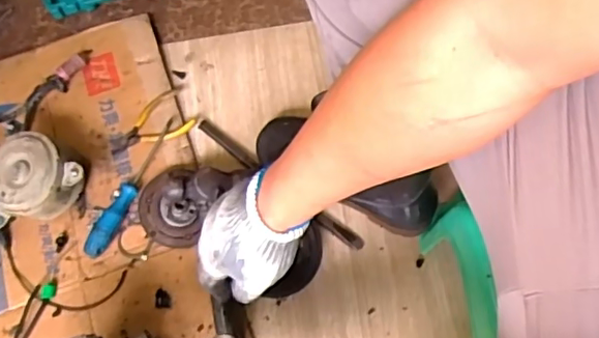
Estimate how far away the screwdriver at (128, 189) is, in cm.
75.7
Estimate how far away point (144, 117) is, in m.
0.794
